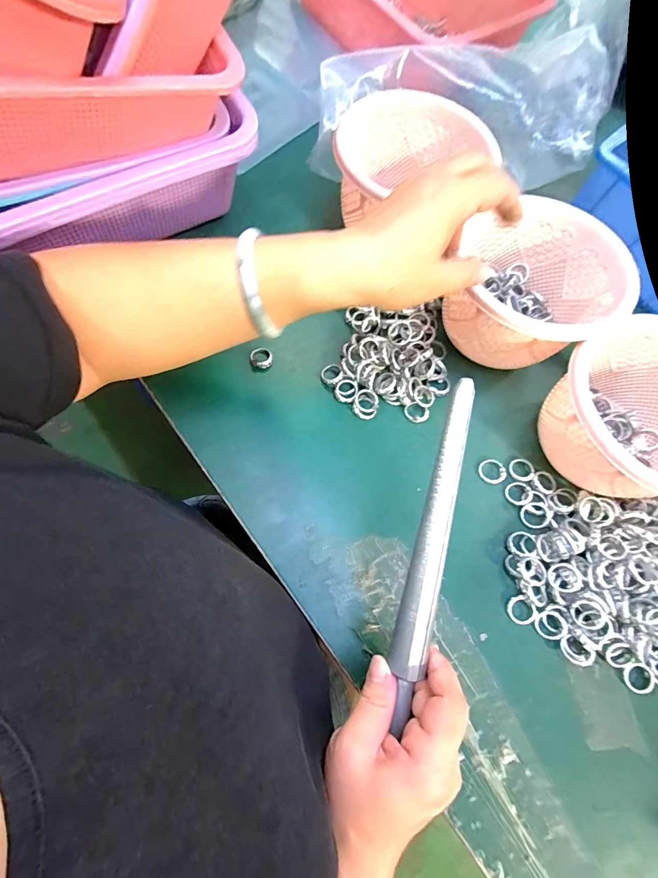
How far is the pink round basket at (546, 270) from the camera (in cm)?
34.6
